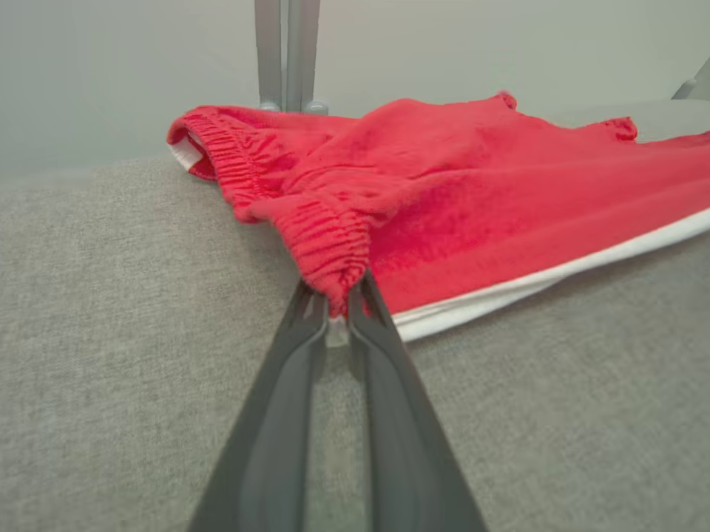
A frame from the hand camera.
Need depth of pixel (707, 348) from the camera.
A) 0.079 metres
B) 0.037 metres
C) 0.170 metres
C) 0.170 metres
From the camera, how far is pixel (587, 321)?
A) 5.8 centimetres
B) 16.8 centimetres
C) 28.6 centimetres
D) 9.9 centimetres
B) 16.8 centimetres
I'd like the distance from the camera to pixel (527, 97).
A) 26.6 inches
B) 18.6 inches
A) 26.6 inches
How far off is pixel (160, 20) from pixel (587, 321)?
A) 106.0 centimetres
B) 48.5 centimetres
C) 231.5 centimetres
B) 48.5 centimetres
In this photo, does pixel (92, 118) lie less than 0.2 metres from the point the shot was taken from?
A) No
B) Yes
A) No
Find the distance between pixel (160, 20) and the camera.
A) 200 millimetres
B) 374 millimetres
B) 374 millimetres
